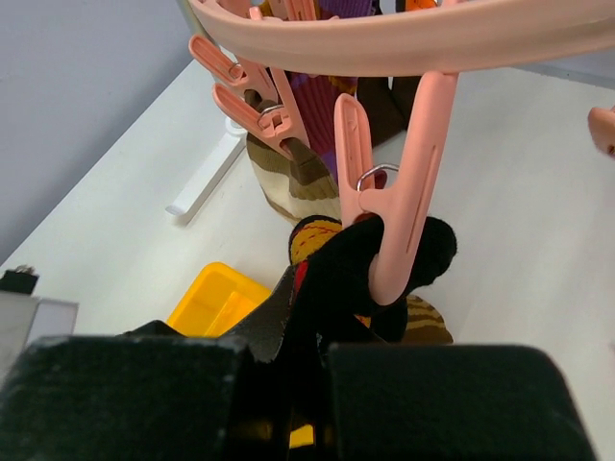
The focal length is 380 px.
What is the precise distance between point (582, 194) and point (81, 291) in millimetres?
648

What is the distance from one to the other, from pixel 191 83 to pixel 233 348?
724 mm

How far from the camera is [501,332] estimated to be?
0.377 meters

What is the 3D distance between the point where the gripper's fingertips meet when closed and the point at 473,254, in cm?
32.7

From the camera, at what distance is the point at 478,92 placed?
51.8 centimetres

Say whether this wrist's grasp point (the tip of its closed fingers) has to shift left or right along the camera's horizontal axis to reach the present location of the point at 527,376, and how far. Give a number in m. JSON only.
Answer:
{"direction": "right", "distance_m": 0.022}

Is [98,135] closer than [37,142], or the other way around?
[37,142]

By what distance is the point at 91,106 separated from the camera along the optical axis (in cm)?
62.5

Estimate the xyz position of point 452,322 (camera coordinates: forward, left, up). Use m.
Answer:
(0.392, -0.150, -0.096)

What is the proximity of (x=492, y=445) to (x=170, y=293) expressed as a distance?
0.500 metres

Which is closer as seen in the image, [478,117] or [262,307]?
[262,307]

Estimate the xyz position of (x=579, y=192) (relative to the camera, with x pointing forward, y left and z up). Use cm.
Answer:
(42.2, -30.8, 4.3)

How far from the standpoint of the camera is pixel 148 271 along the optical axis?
510 millimetres

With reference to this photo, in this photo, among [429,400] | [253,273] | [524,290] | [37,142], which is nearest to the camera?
[429,400]

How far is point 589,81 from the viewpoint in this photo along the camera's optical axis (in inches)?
19.22

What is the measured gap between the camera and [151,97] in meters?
0.704

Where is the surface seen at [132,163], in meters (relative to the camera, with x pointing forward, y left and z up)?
(0.613, 0.290, 0.109)

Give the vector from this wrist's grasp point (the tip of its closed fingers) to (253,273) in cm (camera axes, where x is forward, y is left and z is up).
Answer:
(32.3, 6.7, -3.6)

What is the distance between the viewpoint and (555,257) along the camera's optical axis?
1.300ft

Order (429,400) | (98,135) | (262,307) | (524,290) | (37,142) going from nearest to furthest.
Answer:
(429,400), (262,307), (524,290), (37,142), (98,135)

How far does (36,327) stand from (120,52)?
2.182ft

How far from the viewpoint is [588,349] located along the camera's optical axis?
13.89 inches

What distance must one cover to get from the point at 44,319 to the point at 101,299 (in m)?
0.465

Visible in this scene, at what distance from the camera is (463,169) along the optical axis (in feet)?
1.539

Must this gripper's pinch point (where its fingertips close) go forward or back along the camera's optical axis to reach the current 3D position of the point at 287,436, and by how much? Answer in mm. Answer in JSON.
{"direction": "back", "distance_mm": 75}

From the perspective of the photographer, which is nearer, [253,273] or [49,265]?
[253,273]

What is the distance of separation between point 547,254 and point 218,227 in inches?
15.66
